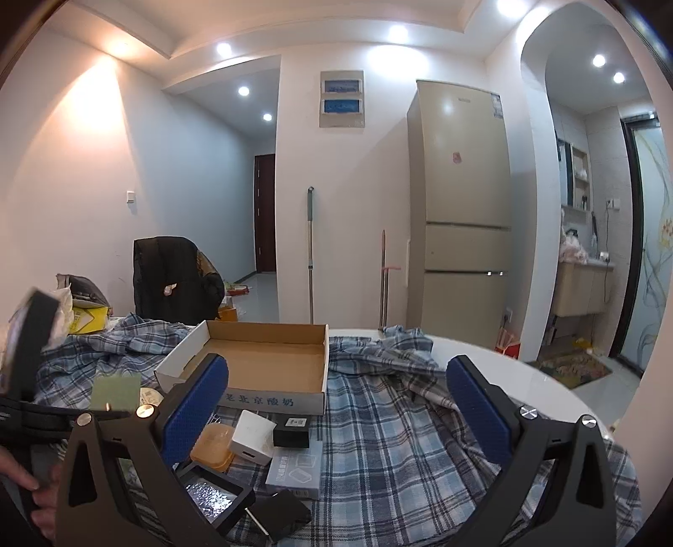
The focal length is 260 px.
Depth reading at the white adapter at 252,435?
Answer: Its depth is about 21.2 centimeters.
Give me the range from the camera to the grey pack at 294,468.
Answer: 18.5 centimeters.
What distance separates the small black box at 290,431 from the camera?
Answer: 20.7 centimeters.
